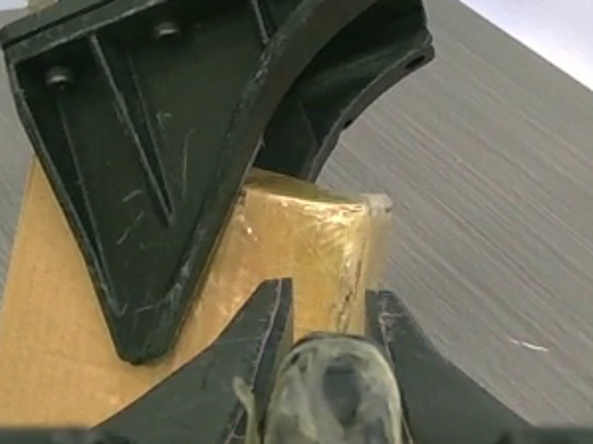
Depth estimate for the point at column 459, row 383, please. The distance from the camera to the point at column 459, row 383 is 9.6 cm.
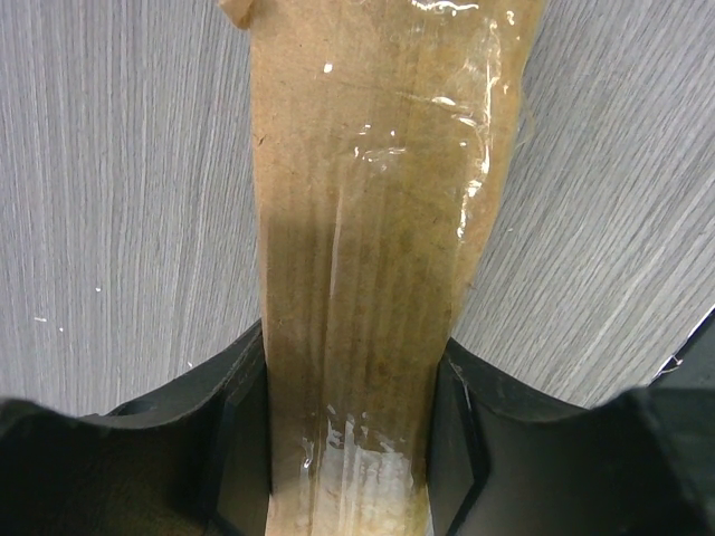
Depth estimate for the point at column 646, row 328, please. The distance from the camera to the point at column 646, row 328 is 17.9 cm.
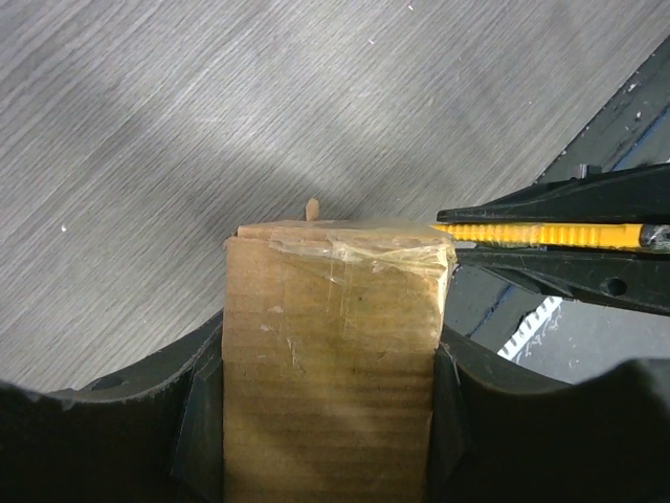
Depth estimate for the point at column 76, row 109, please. The distance from the camera to the point at column 76, row 109 is 20.0 cm.
